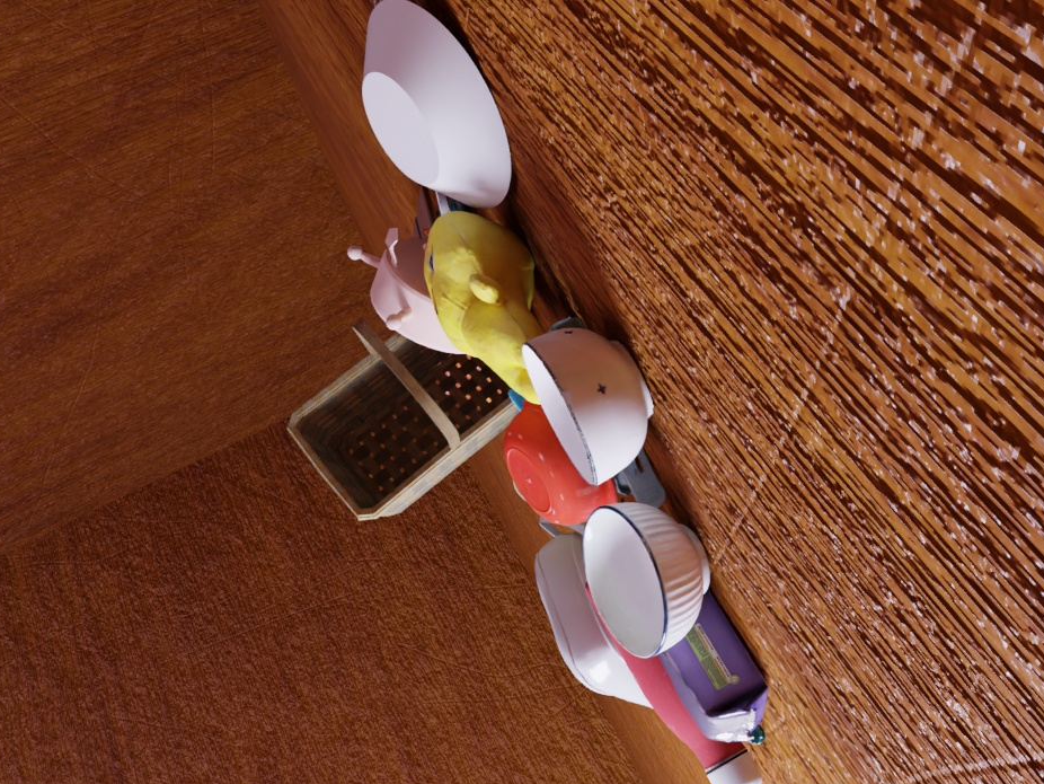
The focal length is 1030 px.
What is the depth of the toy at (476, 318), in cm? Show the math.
Edge pixels: (490, 220), (513, 391)
Real span: about 14.2 cm
Span in the image = sqrt((513 - 490)^2 + (391 - 220)^2) = 173 px
Distance = focal length * real span / span in the image = 1030 * 14.2 / 173 = 84.5 cm
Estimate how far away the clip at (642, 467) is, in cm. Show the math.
Edge pixels: (579, 317), (658, 507)
Real span: about 16.7 cm
Span in the image = sqrt((658 - 579)^2 + (507 - 317)^2) = 206 px
Distance = focal length * real span / span in the image = 1030 * 16.7 / 206 = 83.5 cm
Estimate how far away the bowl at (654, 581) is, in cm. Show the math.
Edge pixels: (646, 504), (646, 658)
Real span: about 11.7 cm
Span in the image = 658 - 504 = 154 px
Distance = focal length * real span / span in the image = 1030 * 11.7 / 154 = 78.3 cm
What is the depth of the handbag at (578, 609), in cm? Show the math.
Edge pixels: (542, 521), (616, 698)
Real span: about 21.3 cm
Span in the image = sqrt((616 - 542)^2 + (698 - 521)^2) = 192 px
Distance = focal length * real span / span in the image = 1030 * 21.3 / 192 = 114.3 cm
